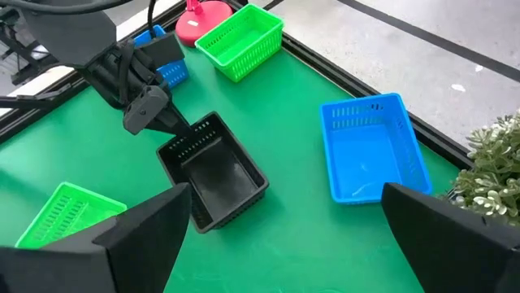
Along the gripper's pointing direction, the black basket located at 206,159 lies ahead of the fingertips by 12.5 inches.
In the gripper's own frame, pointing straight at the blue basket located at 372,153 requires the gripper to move down.
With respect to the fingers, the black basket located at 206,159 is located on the left.
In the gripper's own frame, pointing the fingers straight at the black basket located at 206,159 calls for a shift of 4.1 inches left and 4.8 inches down.
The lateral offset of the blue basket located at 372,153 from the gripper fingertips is 6.1 inches right.
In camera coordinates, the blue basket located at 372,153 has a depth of 15.5 inches.
